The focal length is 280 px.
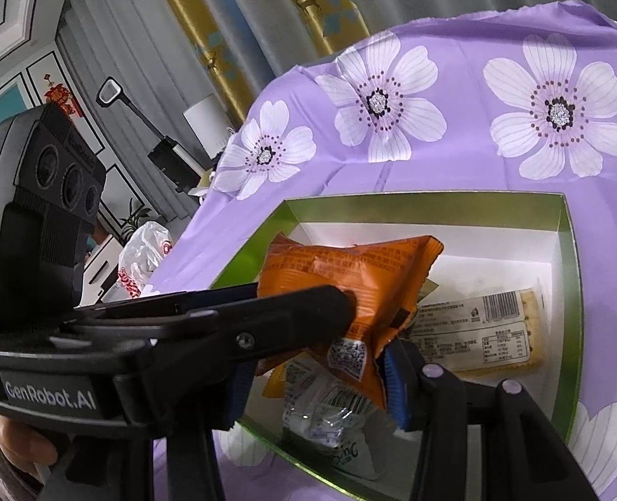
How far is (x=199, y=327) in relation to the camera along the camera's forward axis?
0.210ft

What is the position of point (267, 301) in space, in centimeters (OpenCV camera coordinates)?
(-1.2, 1.5, 7.9)

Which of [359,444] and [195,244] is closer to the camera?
[359,444]

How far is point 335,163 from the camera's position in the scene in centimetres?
49.1

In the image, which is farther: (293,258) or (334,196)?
(334,196)

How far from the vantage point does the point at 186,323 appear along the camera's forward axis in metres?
0.06

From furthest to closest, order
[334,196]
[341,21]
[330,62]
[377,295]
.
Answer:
[341,21] → [330,62] → [334,196] → [377,295]

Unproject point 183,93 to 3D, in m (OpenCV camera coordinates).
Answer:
(-0.651, -0.800, 1.139)

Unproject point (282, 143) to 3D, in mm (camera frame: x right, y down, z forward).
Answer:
(-59, -233, 569)

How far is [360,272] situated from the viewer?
3.73 inches

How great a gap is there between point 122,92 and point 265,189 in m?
1.13

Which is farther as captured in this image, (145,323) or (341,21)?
(341,21)

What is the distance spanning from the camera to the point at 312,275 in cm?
10.3

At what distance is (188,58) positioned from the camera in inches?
39.68

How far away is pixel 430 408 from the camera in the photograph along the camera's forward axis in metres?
0.06

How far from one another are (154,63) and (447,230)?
161.8 cm

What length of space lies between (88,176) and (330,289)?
0.452 feet

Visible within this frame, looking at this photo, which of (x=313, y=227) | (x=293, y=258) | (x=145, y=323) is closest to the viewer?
(x=145, y=323)

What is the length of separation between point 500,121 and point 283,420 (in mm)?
432

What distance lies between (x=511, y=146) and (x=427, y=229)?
233mm

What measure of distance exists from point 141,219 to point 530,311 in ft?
8.41

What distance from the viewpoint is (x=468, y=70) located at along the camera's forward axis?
0.29m

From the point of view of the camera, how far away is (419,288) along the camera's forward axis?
9.8 centimetres
